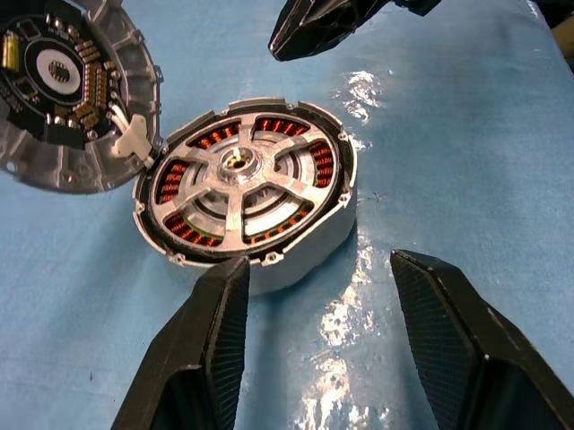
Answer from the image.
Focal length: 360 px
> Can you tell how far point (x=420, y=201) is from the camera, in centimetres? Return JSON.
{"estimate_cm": 16.6}
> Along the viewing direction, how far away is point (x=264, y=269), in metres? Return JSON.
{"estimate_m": 0.126}
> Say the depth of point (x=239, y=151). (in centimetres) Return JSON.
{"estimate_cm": 15.8}
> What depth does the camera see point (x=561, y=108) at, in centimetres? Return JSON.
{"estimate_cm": 18.6}
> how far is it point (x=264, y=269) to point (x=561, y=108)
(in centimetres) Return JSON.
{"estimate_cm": 18.4}
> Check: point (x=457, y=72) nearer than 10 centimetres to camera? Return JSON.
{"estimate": false}
